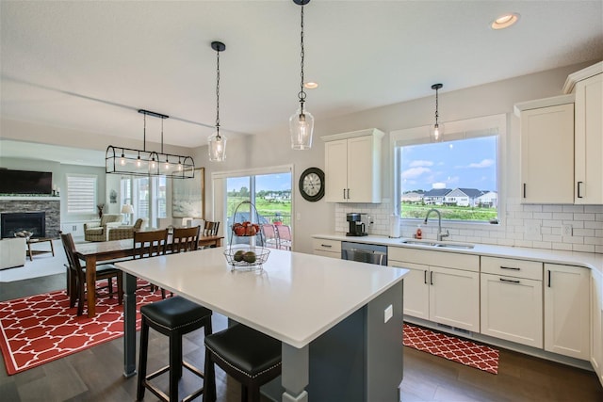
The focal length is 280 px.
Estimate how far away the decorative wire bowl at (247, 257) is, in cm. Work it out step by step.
Edge pixels: (223, 253), (270, 253)
Real span ≈ 33.4 cm
Span in the image = 270 - 223 = 47 px
Depth = focal length × real span / span in the image = 280 × 33.4 / 47 = 199.0 cm
